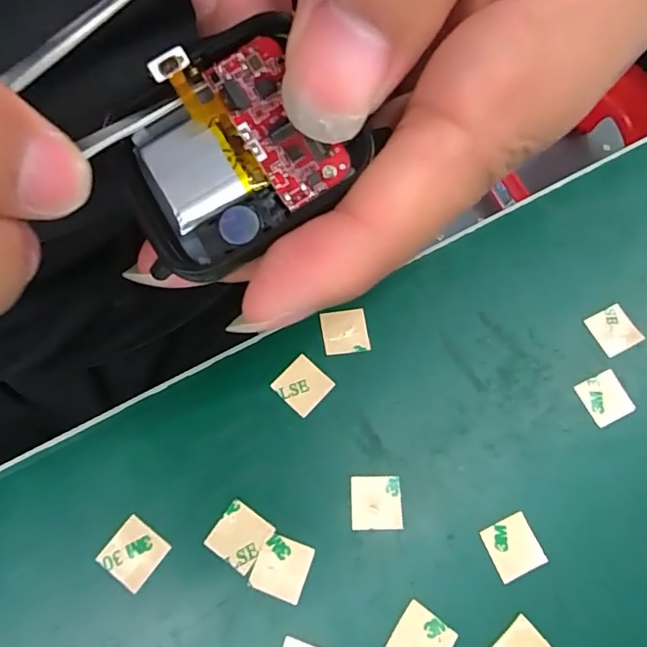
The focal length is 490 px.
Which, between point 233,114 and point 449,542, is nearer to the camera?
point 233,114

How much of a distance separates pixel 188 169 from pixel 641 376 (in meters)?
0.16

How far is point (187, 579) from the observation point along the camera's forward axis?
0.459 feet

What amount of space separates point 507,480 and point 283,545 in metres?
0.07

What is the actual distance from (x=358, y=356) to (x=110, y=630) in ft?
0.35

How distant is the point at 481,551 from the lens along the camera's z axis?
14.6cm

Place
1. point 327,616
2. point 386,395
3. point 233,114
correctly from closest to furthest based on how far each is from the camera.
point 233,114, point 327,616, point 386,395

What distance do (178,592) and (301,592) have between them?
0.04 meters

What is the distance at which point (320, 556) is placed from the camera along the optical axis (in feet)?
0.47

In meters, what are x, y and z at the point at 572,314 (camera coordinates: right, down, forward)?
(0.088, -0.003, 0.174)

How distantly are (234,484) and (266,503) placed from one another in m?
0.01

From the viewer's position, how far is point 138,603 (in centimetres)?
13.7

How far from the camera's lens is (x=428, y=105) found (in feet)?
0.25

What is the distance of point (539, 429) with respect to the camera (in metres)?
0.16

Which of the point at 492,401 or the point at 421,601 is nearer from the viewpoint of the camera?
the point at 421,601

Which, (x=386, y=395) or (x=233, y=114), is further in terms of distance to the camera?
(x=386, y=395)

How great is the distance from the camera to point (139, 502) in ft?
0.48

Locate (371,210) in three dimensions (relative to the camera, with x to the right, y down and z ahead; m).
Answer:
(0.007, -0.017, 0.074)

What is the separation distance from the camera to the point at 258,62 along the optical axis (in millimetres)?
87

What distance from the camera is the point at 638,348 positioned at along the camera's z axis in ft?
0.56

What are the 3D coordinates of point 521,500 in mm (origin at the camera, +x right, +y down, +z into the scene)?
(61, 55, 151)

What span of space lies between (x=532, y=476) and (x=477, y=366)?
0.125 ft

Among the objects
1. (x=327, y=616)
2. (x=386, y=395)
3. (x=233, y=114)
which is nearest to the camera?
(x=233, y=114)
